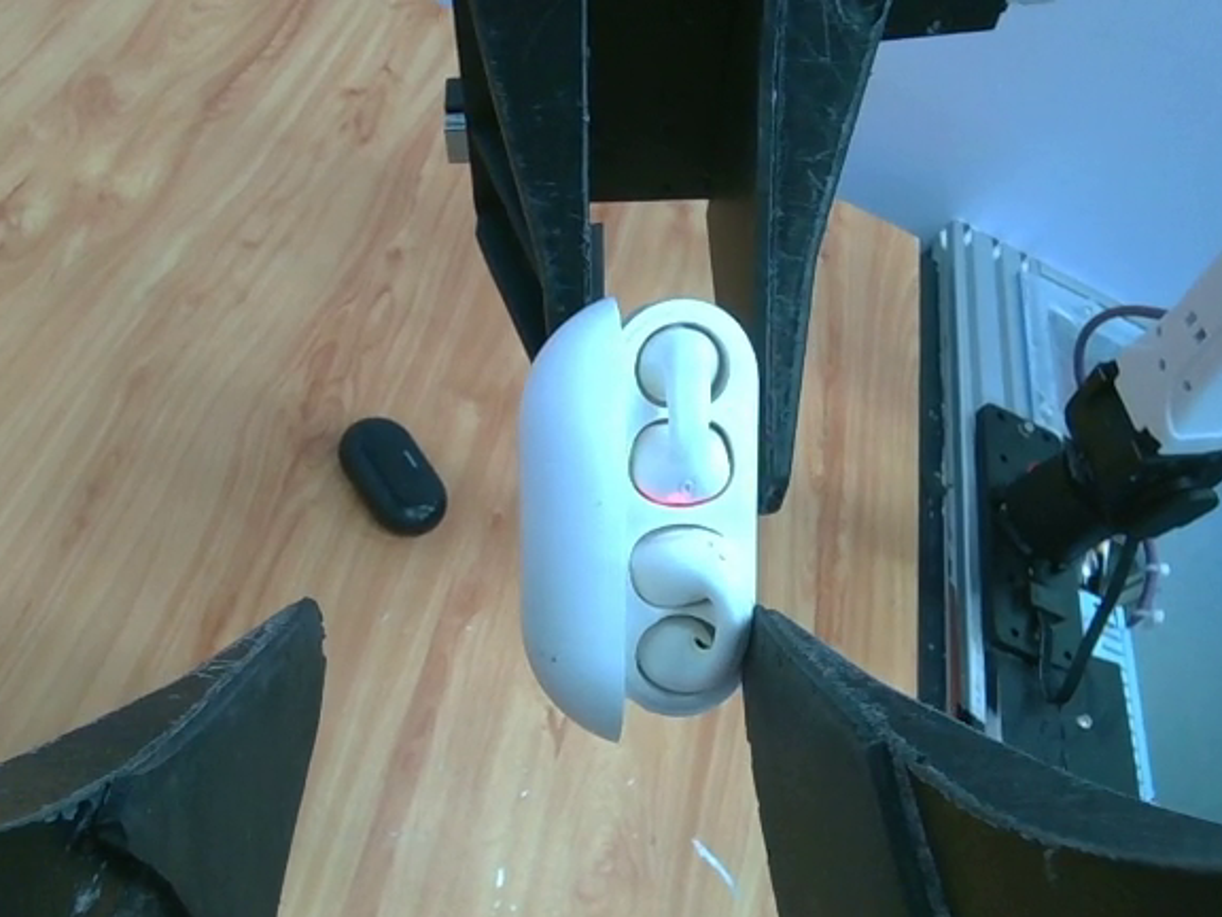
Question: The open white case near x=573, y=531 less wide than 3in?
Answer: Yes.

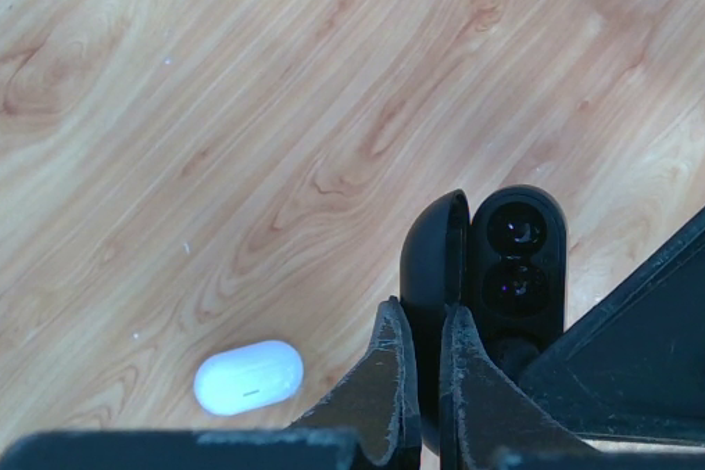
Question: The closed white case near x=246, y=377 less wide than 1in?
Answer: No.

